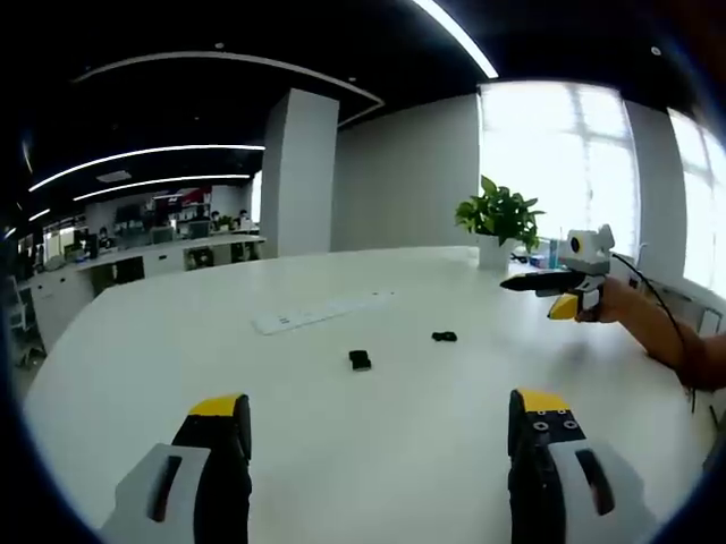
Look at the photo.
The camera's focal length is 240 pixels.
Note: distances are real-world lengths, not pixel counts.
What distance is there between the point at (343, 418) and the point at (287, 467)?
Close to 6.0cm.
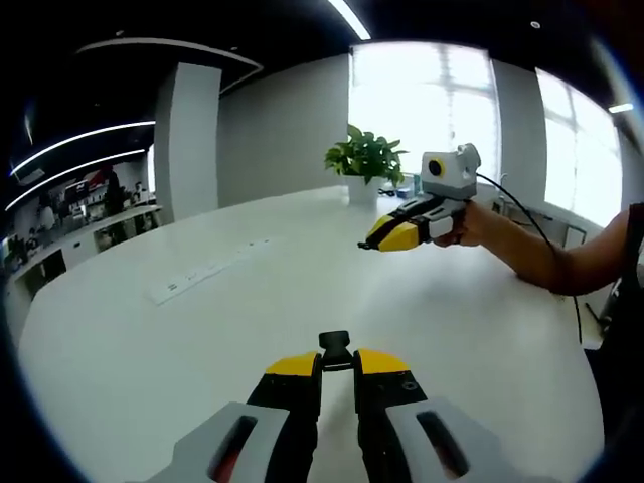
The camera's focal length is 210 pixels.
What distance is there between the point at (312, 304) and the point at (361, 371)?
Close to 16.5cm.
